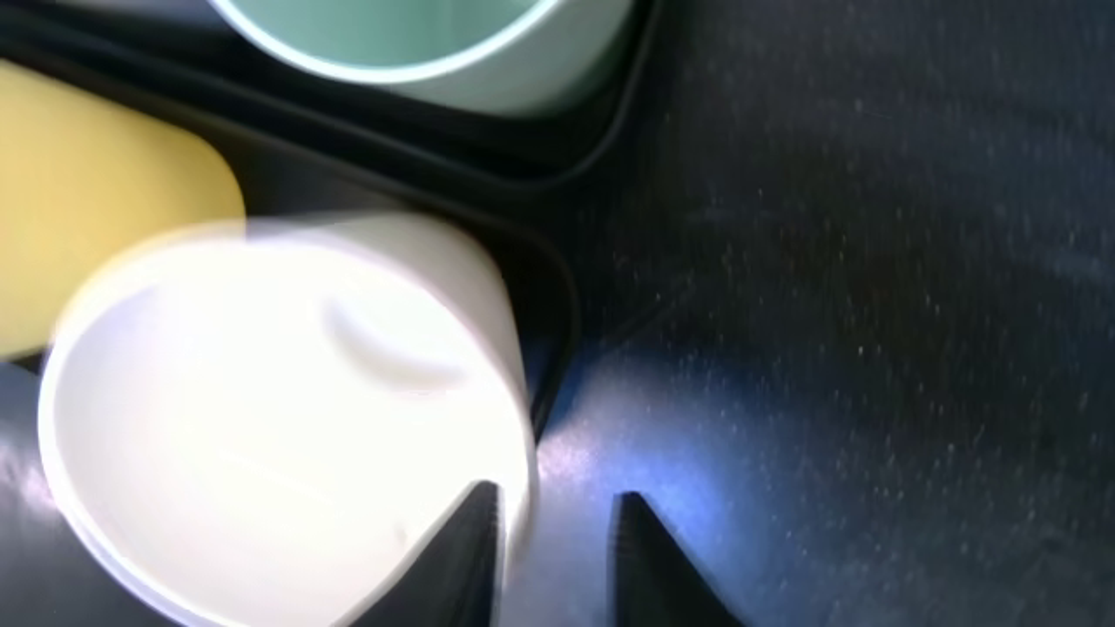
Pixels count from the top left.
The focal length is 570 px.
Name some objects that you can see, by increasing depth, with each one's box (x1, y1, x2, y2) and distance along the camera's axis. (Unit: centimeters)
- yellow cup: [0, 61, 244, 357]; 11.8 cm
- black plastic tray: [0, 0, 666, 199]; 15.6 cm
- black plastic tray: [0, 37, 580, 437]; 16.8 cm

